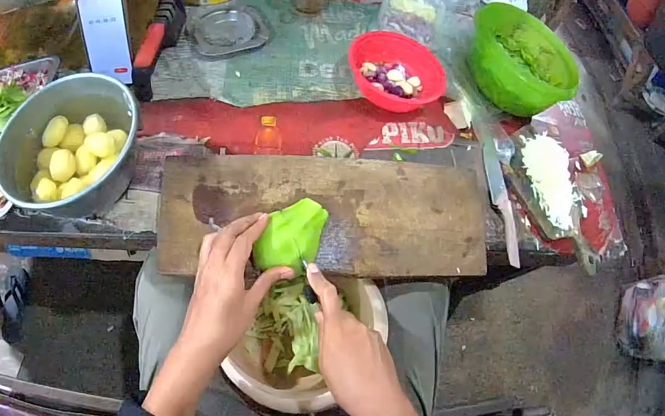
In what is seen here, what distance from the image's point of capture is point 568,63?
57.5 cm

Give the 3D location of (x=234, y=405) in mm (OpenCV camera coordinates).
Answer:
(-129, 274, 459)

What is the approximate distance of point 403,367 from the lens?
0.441 metres

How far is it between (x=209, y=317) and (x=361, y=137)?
1.108ft

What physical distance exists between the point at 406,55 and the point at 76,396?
103.5 cm

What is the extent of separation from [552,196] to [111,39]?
2.375 ft

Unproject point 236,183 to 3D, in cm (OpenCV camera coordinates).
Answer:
(-11.4, -3.0, 44.0)

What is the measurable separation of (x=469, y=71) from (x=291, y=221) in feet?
1.514

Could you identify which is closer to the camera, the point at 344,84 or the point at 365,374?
the point at 365,374

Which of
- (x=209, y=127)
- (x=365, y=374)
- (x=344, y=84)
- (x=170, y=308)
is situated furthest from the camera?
(x=344, y=84)

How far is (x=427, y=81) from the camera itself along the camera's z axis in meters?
0.591

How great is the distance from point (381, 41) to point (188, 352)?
536mm

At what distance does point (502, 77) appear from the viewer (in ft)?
1.883

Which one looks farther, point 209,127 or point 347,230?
point 209,127

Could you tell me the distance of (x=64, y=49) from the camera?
0.488 meters

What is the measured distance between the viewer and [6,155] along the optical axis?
34.4 cm

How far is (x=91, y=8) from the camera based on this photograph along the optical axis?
40.0cm

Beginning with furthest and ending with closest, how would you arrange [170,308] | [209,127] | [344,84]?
[344,84] → [209,127] → [170,308]

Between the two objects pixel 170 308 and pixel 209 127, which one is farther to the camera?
pixel 209 127

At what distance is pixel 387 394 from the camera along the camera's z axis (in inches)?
12.34

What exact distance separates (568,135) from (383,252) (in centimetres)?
52.3

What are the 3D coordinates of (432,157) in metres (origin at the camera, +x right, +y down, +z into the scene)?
(0.153, -0.077, 0.554)

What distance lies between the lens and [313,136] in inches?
21.02
